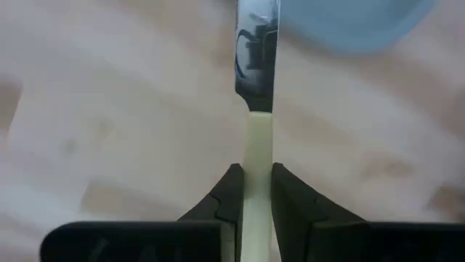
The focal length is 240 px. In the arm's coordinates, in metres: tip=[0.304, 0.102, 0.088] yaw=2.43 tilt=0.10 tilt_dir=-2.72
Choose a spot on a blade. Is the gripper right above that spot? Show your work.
Blade: pixel (257, 42)
Where the gripper would land: (256, 172)
Error right in the image ~ -0.002 m
Error up in the image ~ 0.055 m
Image right, in the arm's axes = (cos(yaw), sin(yaw)) = (cos(2.43), sin(2.43)) = (-0.757, 0.653)
Image up, in the arm's axes = (-sin(yaw), cos(yaw)) = (-0.653, -0.757)
Move = error right * image right + error up * image up = -0.002 * (-0.757, 0.653) + 0.055 * (-0.653, -0.757) = (-0.034, -0.043) m
Goal = tip + move = (0.304, 0.102) + (-0.034, -0.043) = (0.270, 0.059) m
Length of the move = sqrt((-0.034)**2 + (-0.043)**2) = 0.055 m
Lined up (within 0.02 m)? 0.055 >= 0.02, so no
